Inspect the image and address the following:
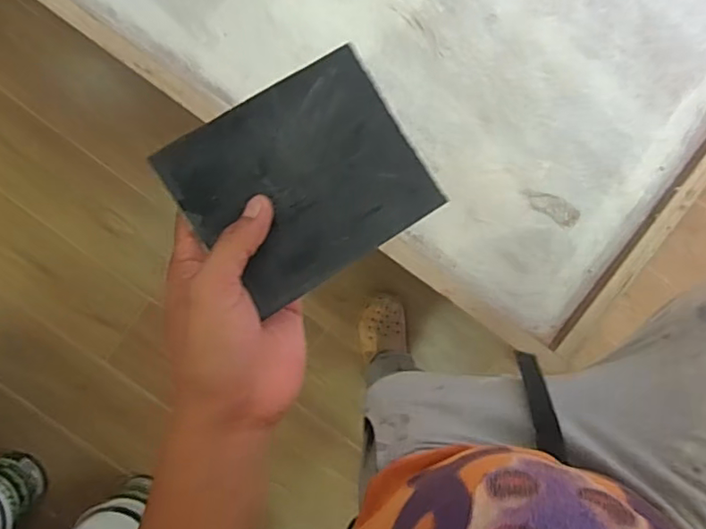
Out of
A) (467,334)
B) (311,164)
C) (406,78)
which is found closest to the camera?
(311,164)

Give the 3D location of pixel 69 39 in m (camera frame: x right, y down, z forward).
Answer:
(-0.702, -0.557, 1.403)

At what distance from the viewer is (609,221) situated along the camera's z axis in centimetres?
102.7

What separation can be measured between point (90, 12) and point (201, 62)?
0.204 meters

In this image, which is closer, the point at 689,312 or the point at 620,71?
the point at 689,312

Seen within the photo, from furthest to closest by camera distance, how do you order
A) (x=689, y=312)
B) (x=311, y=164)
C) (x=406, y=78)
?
1. (x=406, y=78)
2. (x=689, y=312)
3. (x=311, y=164)

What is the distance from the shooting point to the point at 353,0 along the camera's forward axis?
100.6 centimetres

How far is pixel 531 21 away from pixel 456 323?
2.410ft

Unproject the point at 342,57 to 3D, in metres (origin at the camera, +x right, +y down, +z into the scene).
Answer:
(-0.006, -0.124, 0.338)

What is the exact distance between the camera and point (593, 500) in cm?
35.9

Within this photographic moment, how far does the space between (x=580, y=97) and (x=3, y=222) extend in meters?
1.422

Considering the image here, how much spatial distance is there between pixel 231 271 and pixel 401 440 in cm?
43.0

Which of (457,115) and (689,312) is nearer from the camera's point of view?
(689,312)

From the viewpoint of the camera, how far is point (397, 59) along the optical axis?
1.001m

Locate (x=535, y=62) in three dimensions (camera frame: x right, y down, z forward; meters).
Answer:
(0.333, -0.367, 1.016)

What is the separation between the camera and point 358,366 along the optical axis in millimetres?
1450

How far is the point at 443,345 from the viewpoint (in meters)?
1.454

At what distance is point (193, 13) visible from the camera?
100.8 cm

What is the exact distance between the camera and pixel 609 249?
102.5 centimetres

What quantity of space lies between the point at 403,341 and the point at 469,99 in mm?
616

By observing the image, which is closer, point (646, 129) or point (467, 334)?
point (646, 129)

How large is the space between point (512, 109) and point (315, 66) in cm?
76.7

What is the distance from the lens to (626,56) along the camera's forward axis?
1014 millimetres
